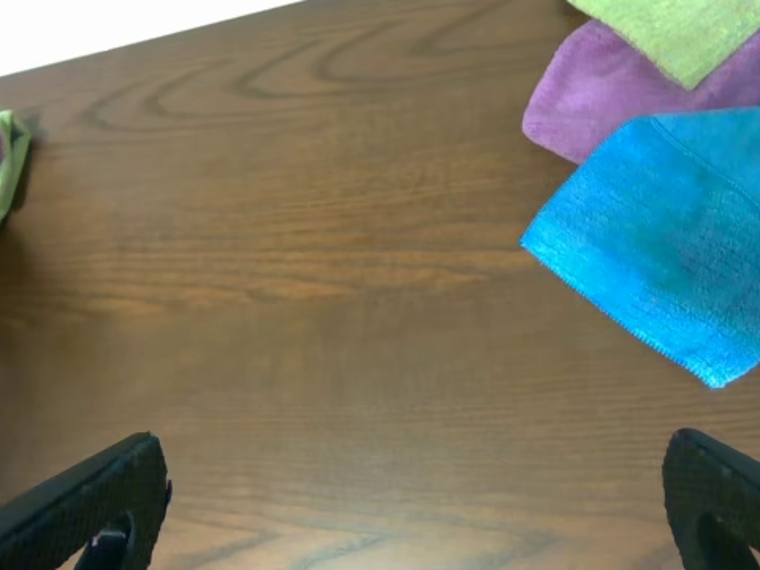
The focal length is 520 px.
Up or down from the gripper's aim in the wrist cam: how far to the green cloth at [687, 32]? 3.3 inches up.
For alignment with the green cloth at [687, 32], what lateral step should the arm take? 8.0 inches right.
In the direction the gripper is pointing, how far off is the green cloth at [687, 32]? 13.6 inches.
